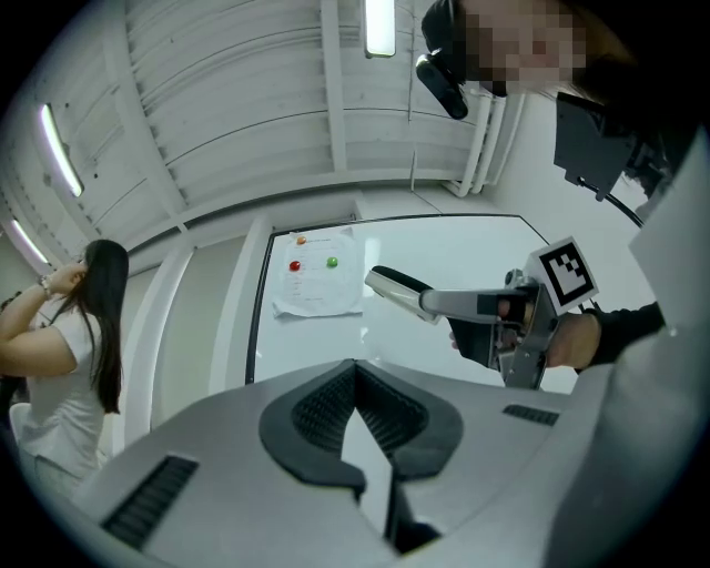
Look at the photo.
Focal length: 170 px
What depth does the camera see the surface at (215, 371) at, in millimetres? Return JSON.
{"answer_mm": 547}

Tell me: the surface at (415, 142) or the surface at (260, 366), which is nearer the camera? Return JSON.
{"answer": "surface at (260, 366)"}

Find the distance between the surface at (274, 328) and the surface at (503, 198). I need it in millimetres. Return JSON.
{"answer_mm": 2246}

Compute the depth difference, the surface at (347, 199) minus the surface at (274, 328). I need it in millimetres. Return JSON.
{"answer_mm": 1027}

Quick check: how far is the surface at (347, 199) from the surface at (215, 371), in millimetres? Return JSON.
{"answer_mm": 1478}

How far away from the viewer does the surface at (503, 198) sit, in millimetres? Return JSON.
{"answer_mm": 1324}

